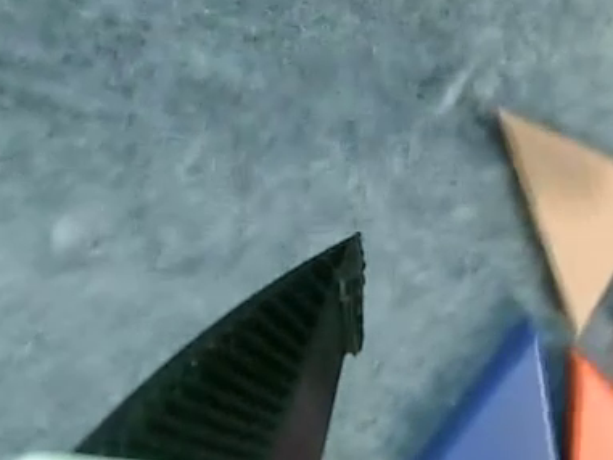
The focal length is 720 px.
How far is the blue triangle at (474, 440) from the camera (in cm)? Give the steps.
Actual span ~ 2.7 cm
Endpoints: (425, 447), (553, 430)
Span in the image = sqrt((553 - 425)**2 + (447 - 430)**2) = 129 px
Distance from the camera = focal length * actual span / span in the image = 720 * 2.7 / 129 = 15.1 cm
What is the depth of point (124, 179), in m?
0.150
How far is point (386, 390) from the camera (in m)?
0.158
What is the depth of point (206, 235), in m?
0.152
